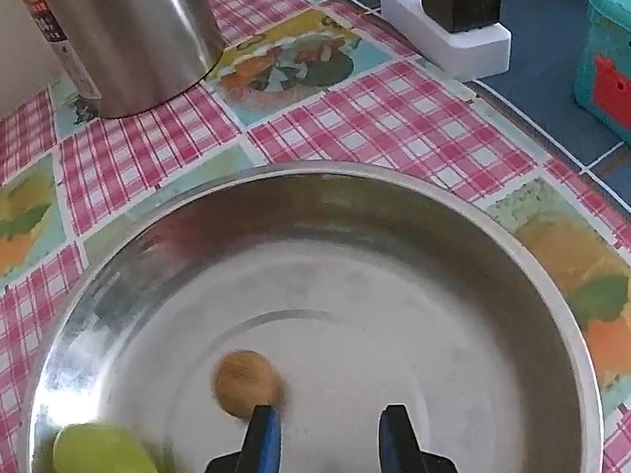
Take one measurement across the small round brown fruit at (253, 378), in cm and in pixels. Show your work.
Physical size ~ 2.9 cm
Edge pixels: (215, 398), (274, 368)
Size in pixels = sqrt((274 - 215)**2 + (398 - 368)**2) = 66 px
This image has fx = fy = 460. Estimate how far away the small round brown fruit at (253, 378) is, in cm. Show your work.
Depth = focal length * physical size / size in pixels = 460 * 2.9 / 66 = 20.2 cm
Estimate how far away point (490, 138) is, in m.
0.23
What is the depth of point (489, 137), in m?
0.23
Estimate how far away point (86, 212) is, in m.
0.26
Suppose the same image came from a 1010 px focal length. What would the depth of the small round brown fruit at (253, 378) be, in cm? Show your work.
Depth = focal length * physical size / size in pixels = 1010 * 2.9 / 66 = 44.4 cm
